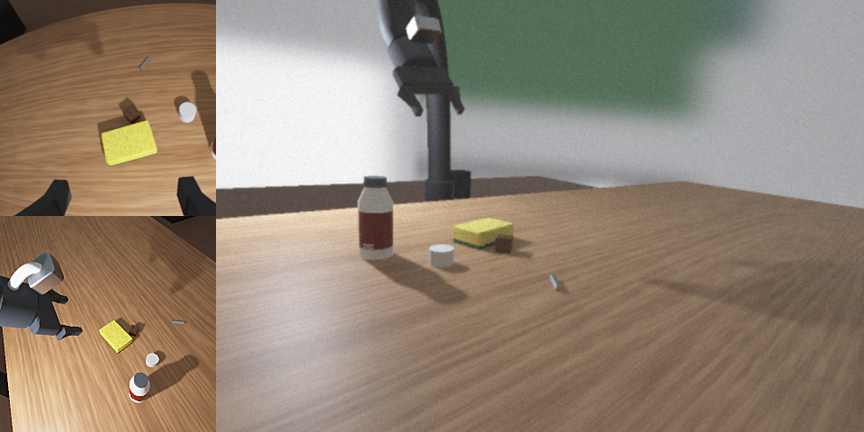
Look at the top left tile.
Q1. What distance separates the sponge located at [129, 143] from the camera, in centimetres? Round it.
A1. around 32 centimetres

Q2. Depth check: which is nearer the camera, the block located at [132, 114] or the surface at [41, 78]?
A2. the block located at [132, 114]

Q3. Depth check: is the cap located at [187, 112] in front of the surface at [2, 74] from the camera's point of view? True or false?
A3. true

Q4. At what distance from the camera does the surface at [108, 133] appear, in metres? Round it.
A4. around 0.34 metres

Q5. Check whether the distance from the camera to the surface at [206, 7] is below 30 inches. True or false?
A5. true

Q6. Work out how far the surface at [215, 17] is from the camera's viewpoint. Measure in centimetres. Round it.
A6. around 49 centimetres

